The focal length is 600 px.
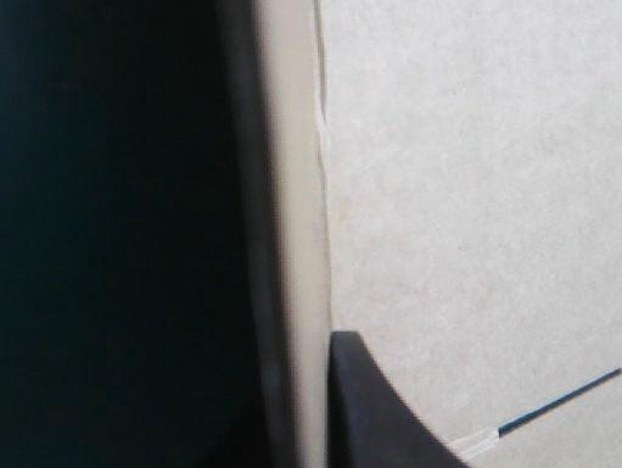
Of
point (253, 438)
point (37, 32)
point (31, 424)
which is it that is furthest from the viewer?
point (31, 424)

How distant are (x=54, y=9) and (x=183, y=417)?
3.63 inches

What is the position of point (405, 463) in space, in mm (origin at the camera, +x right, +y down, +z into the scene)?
(11, 28, 73)

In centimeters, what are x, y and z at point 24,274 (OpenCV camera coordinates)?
(-5.4, 0.8, 11.5)

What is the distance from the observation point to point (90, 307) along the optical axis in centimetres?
12.3

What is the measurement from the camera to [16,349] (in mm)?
120

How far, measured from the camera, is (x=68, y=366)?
0.13 metres

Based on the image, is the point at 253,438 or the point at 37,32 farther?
the point at 37,32

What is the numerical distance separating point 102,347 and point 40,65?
58mm

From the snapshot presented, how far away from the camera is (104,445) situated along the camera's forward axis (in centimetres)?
13.6

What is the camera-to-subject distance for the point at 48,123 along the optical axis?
108 millimetres

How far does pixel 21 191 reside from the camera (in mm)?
110

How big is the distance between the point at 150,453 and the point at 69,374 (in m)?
0.03

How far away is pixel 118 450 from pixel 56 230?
2.16 inches

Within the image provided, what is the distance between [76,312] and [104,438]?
3.2cm

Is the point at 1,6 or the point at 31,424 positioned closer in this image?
the point at 1,6

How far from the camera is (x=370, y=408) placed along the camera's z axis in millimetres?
87

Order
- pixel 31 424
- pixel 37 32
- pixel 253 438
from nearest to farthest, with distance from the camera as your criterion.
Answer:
1. pixel 253 438
2. pixel 37 32
3. pixel 31 424

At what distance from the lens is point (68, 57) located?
0.10m

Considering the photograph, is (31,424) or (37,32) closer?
(37,32)

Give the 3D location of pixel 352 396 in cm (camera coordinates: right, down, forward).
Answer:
(0.6, 2.4, 9.1)

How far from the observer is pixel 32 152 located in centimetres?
10.8
